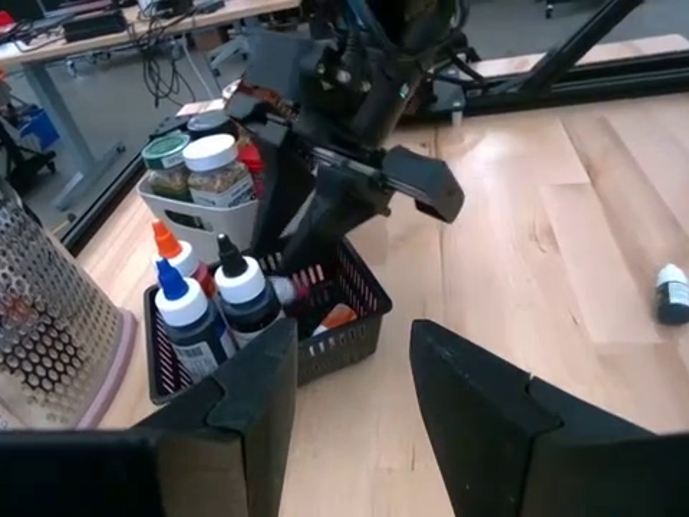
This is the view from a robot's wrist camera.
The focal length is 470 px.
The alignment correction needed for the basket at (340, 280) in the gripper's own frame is 1.0cm right and 8.4cm down.
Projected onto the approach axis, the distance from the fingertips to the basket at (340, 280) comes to 24.5cm.
